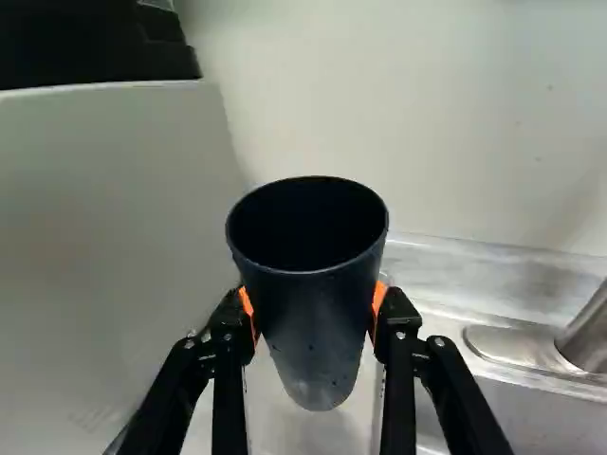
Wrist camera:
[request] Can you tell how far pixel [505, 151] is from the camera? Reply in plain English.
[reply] Estimated at 27.9 cm.
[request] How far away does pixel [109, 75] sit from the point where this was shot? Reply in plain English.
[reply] Close to 18.7 cm.
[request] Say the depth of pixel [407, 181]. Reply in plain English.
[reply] About 33.5 cm.
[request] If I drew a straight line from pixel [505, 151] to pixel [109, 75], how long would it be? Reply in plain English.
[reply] Somewhere around 42.6 cm.
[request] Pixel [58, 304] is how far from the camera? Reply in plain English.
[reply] Approximately 17.0 cm.
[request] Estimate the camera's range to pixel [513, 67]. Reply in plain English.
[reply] The depth is 23.9 cm.
